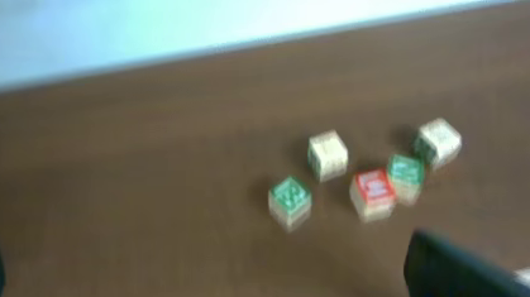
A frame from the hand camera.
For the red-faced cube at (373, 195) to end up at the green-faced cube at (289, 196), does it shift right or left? left
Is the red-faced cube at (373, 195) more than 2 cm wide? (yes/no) yes
